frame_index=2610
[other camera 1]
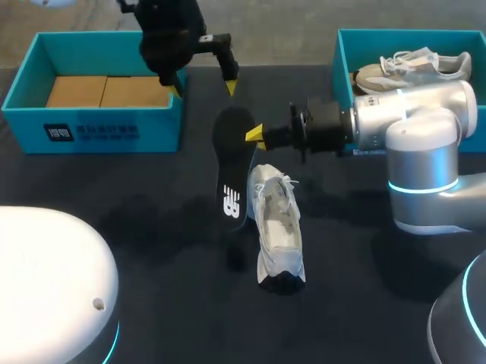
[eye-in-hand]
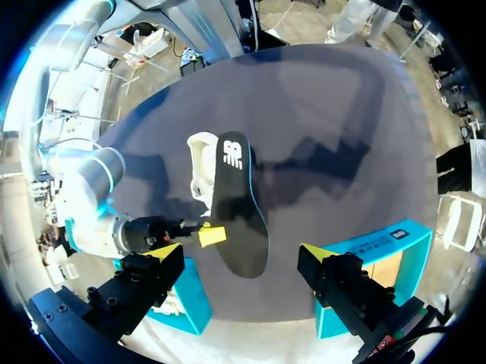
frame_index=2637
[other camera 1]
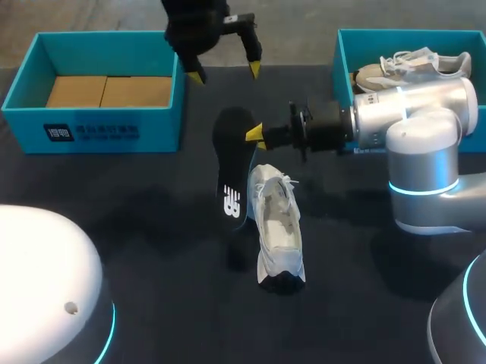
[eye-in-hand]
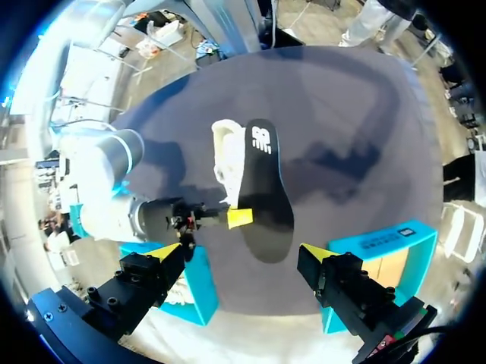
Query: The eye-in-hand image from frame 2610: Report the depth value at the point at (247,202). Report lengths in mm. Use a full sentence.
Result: From the lens, the point at (247,202) is about 242 mm away.
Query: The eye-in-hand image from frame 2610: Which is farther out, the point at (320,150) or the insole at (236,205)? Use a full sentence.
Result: Of the point at (320,150) and the insole at (236,205), the one sitting further away is the point at (320,150).
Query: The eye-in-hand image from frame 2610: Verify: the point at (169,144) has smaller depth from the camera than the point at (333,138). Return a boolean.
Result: false
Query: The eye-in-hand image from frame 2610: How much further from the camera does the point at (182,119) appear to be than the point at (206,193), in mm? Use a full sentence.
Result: The difference in camera distance, the point at (182,119) minus the point at (206,193), is 122 mm.
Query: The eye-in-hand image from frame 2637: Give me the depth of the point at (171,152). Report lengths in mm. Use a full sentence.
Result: Relative to the camera, the point at (171,152) sits at a depth of 529 mm.
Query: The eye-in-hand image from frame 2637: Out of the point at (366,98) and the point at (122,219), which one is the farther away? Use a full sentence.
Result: Of the point at (366,98) and the point at (122,219), the more remote from the camera is the point at (366,98).
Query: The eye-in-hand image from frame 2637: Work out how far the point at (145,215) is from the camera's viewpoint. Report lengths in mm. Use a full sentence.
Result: The camera is separated from the point at (145,215) by 229 mm.
